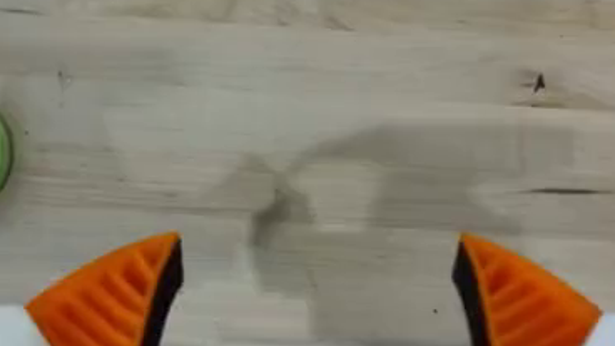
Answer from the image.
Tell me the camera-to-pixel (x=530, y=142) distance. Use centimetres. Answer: The camera is 43.6 centimetres from pixel (x=530, y=142).
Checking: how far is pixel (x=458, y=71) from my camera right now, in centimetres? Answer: Approximately 43.7 centimetres.
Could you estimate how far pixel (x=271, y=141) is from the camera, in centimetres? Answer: About 43.5 centimetres.
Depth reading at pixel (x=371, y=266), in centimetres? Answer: It's 43.3 centimetres away.
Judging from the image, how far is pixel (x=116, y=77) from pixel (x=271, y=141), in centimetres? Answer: 11.9 centimetres or so.
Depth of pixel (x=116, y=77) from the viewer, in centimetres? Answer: I'd estimate 43.6 centimetres.
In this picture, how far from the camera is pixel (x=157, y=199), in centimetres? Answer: It's roughly 43.4 centimetres from the lens.
